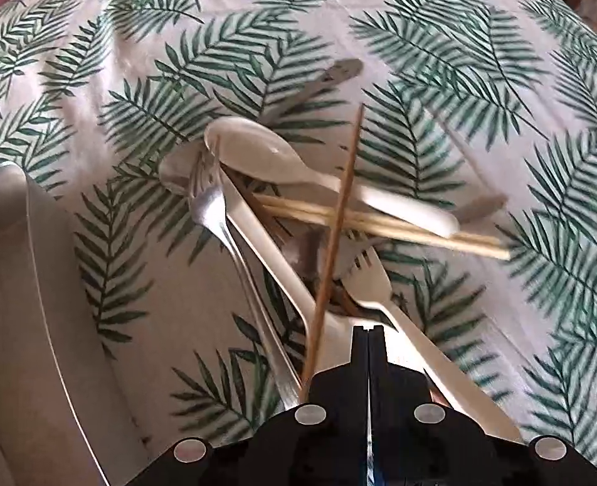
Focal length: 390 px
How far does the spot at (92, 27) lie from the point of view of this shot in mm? 294
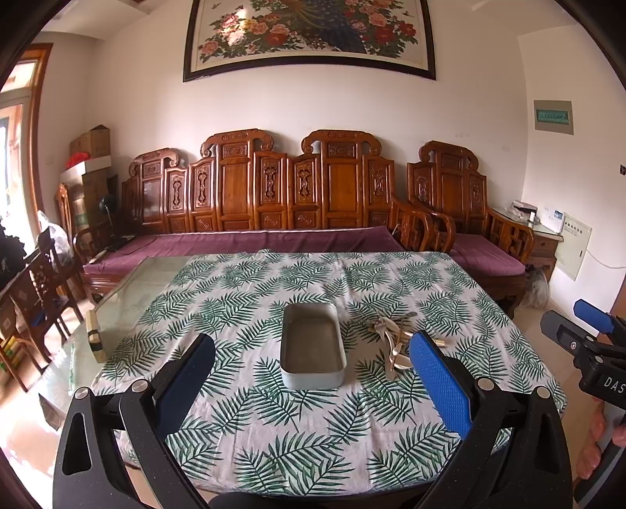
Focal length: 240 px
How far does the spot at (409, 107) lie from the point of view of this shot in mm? 1312
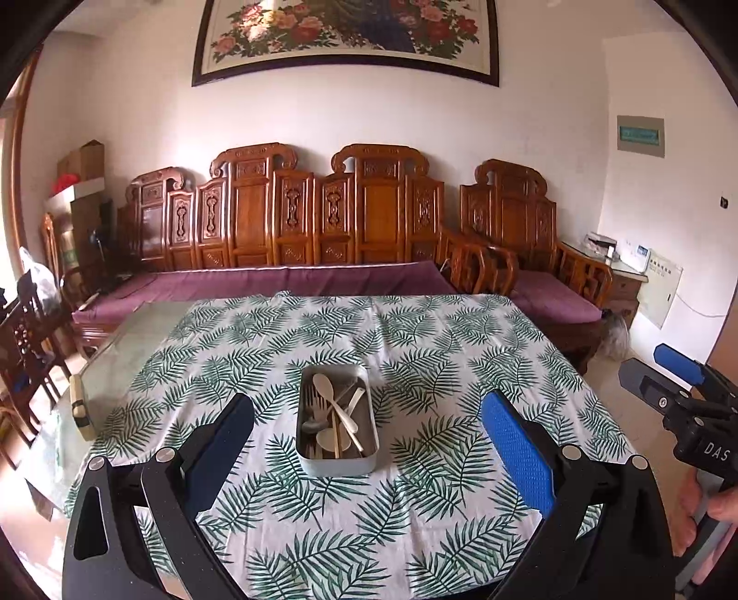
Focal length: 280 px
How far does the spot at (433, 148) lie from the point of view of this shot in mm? 1362
